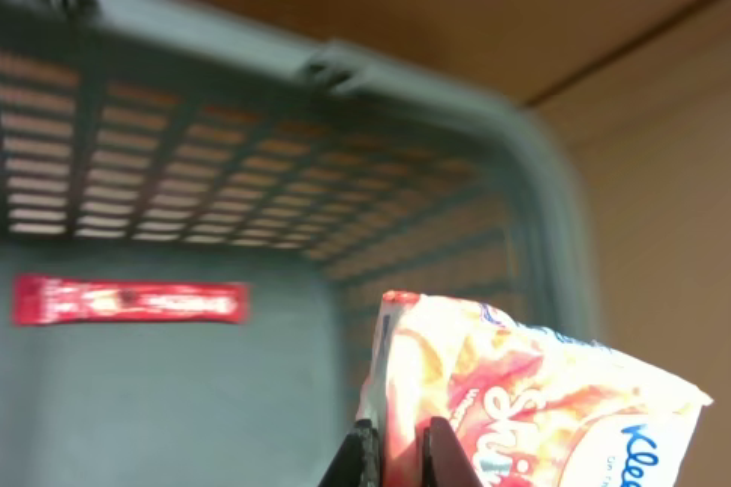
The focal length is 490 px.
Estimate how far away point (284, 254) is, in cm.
44.0
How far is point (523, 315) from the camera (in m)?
0.300
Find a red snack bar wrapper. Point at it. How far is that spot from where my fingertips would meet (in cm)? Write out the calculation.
Where the fingertips would meet: at (402, 444), depth ≈ 9.5 cm
Red snack bar wrapper: at (56, 300), depth ≈ 33.8 cm
Ahead = object depth - fingertip depth = 33.8 - 9.5 = 24.3 cm
Right of the fingertips ≈ -24.4 cm
Down from the fingertips ≈ -1.3 cm
Total distance = sqrt(ahead^2 + right^2 + down^2) = sqrt(24.3^2 + (-24.4)^2 + (-1.3)^2) = 34.5 cm
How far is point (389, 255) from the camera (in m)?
0.401
